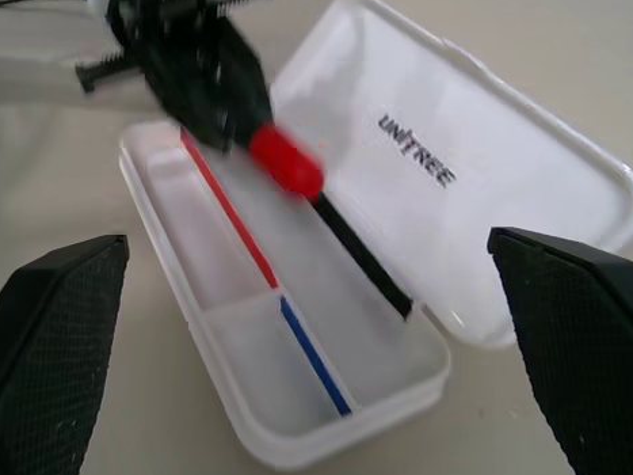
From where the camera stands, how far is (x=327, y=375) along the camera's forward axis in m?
0.22

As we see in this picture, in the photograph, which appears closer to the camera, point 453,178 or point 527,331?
point 527,331

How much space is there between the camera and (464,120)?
0.857ft

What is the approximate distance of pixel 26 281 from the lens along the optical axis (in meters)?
0.07

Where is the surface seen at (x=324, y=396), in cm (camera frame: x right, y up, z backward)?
(0.3, -6.2, -21.2)

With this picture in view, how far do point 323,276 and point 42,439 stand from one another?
200mm

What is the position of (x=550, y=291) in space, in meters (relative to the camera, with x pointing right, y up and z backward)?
(0.036, -0.008, -0.086)

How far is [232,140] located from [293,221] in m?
0.07

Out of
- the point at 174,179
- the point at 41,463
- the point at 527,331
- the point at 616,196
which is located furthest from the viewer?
the point at 174,179

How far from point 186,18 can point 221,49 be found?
0.85 inches

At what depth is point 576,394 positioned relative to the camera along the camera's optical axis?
0.258ft

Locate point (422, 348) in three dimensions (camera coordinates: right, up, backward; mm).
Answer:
(44, -47, -234)

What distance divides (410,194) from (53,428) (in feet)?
0.75

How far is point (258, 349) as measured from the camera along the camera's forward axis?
224 mm

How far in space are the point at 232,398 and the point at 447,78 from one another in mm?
183

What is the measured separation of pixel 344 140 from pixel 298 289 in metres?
0.10

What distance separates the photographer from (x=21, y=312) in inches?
2.50

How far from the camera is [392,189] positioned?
0.28 m

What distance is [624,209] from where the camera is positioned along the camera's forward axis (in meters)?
0.21

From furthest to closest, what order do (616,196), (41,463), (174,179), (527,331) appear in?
(174,179), (616,196), (527,331), (41,463)

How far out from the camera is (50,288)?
6.8cm

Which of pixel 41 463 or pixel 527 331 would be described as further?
pixel 527 331
